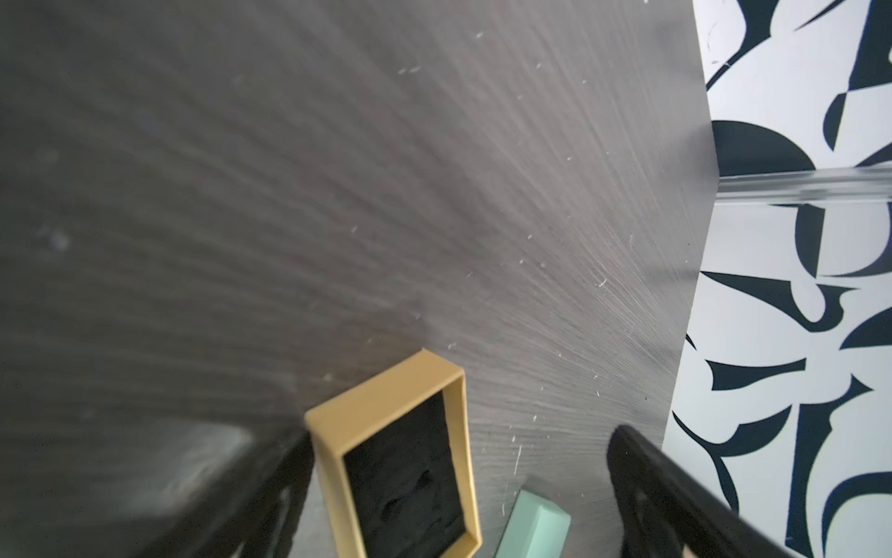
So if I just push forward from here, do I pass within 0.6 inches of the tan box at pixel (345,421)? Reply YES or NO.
NO
